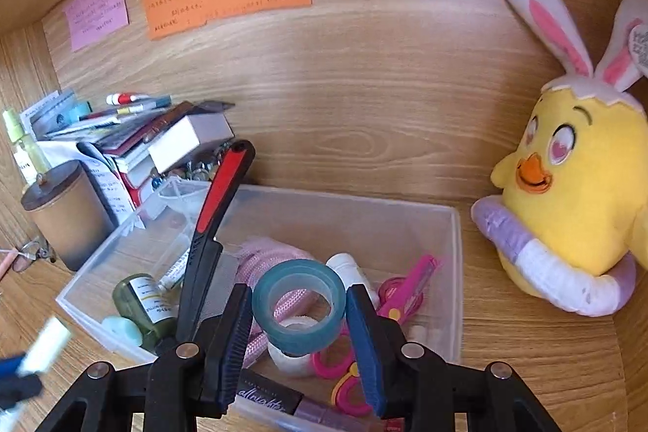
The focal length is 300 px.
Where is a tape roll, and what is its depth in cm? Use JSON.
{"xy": [290, 275], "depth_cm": 12.9}
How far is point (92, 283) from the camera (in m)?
0.198
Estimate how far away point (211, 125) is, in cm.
31.7
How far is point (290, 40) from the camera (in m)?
0.267
